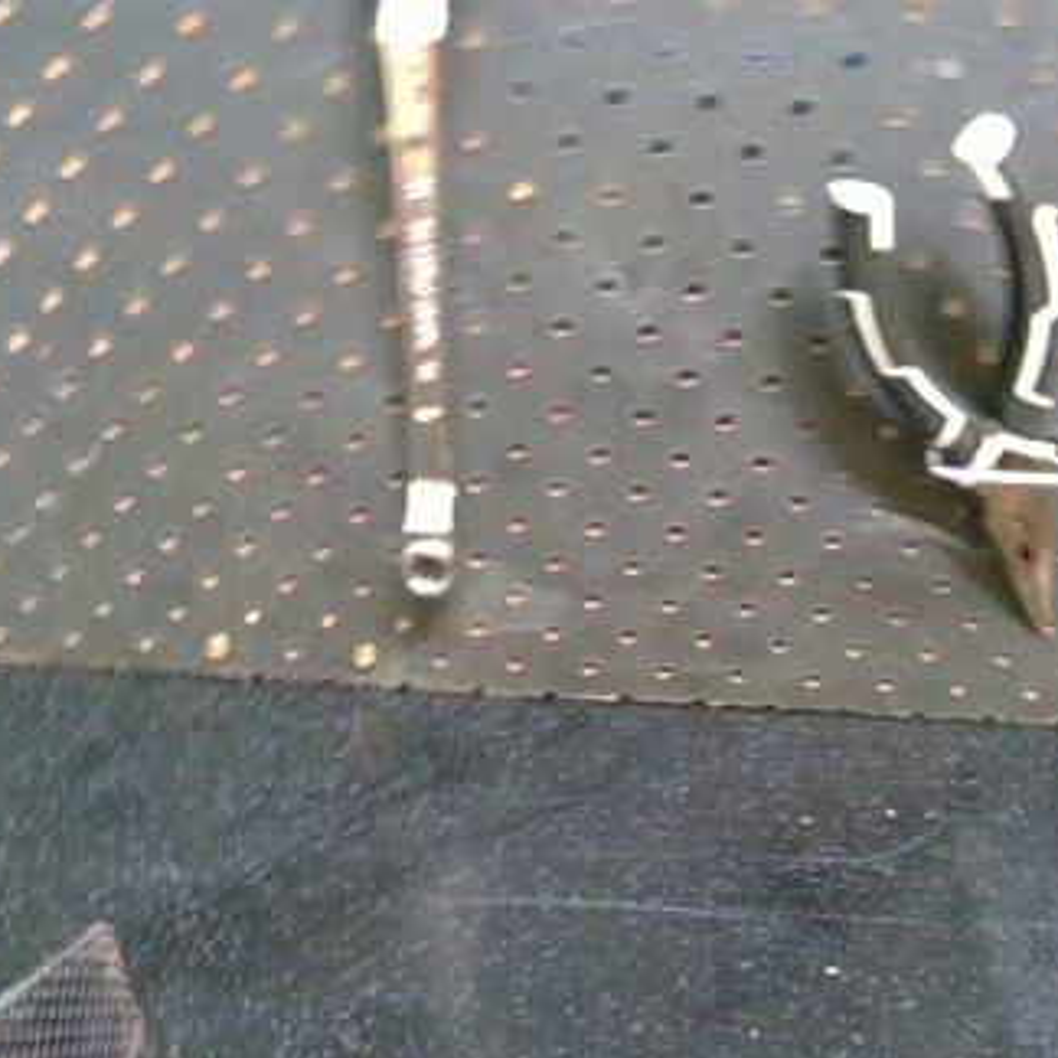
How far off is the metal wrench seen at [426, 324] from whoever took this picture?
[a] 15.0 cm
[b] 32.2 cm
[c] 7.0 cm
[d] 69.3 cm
b

